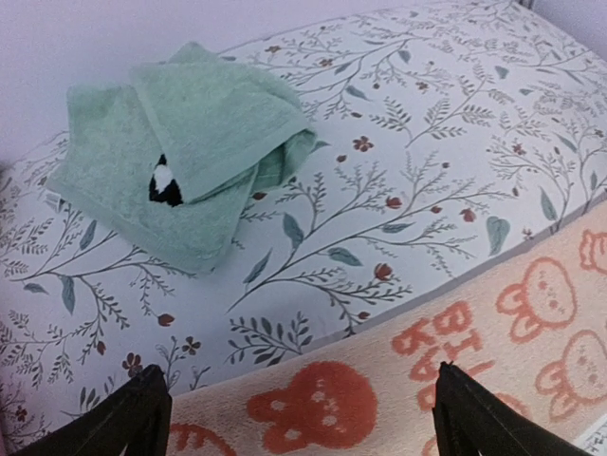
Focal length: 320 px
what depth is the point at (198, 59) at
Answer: ~26.0 cm.
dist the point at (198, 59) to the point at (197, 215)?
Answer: ~15.3 cm.
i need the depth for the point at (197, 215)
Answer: ~21.4 cm.
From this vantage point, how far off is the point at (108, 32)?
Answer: ~27.8 cm.
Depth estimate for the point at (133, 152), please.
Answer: ~26.8 cm.
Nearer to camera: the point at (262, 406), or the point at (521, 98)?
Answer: The point at (262, 406).
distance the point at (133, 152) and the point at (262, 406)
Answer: ~24.0 cm.
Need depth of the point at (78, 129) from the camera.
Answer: ~28.0 cm.
